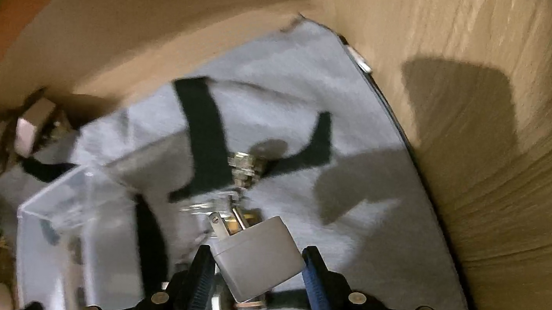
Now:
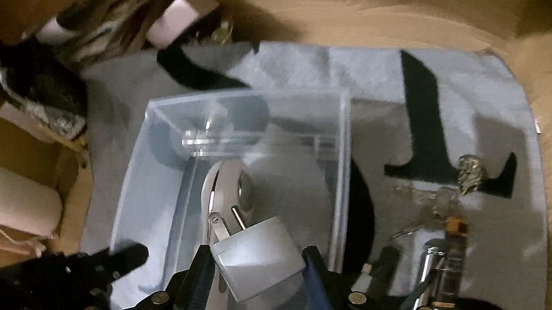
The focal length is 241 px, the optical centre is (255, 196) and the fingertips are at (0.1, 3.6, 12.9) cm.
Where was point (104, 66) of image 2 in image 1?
out of view
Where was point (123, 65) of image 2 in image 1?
[7, 180]
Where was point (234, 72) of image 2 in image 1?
[72, 159]
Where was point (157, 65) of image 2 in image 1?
[25, 172]
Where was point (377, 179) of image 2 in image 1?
[162, 209]
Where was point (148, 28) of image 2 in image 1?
[14, 144]
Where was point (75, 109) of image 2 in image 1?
out of view
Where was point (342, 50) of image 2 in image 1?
[134, 106]
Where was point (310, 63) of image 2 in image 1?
[114, 129]
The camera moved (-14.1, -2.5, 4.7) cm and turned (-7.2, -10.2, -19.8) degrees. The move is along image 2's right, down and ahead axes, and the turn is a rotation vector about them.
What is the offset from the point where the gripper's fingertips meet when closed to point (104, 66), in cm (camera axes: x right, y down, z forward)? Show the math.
Same point in image 1: out of view, so can't triangulate
Depth by eye ≈ 19.1 cm
Right of the camera ≈ -16.1 cm
Down from the camera ≈ -13.9 cm
From the fingertips = (right, down, depth) - fingertips = (-16.1, -13.9, 19.1) - (0.1, 3.6, 12.9) = (-16.2, -17.5, 6.2) cm
Would closing now pinch that exact spot? no
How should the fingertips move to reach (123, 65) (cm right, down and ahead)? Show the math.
Same point in image 1: (7, 180)
Lens distortion: too large to triangulate
Depth by eye ≈ 19.9 cm
Right of the camera ≈ -13.9 cm
Down from the camera ≈ -13.8 cm
From the fingertips = (right, down, depth) - fingertips = (-13.9, -13.8, 19.9) - (0.1, 3.6, 12.9) = (-14.0, -17.4, 7.0) cm
Would closing now pinch that exact spot? no
